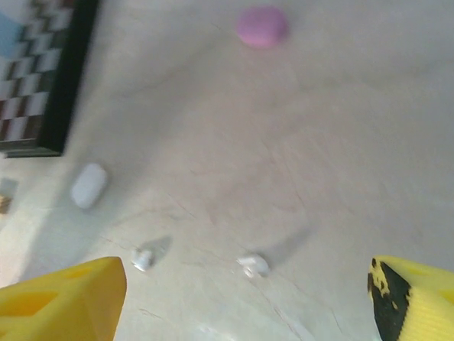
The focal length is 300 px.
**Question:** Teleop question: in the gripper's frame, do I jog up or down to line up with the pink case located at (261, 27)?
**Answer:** Up

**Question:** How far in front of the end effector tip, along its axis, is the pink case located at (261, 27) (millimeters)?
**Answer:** 289 mm

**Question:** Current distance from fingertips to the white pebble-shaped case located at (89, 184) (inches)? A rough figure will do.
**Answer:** 15 in

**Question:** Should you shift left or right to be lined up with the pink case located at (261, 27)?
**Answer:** Right

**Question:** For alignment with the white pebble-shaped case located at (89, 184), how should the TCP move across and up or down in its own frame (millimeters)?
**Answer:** 208 mm to the left, 137 mm down

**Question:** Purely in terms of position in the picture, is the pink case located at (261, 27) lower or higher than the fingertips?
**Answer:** Higher

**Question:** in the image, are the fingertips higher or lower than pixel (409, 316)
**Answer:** Higher

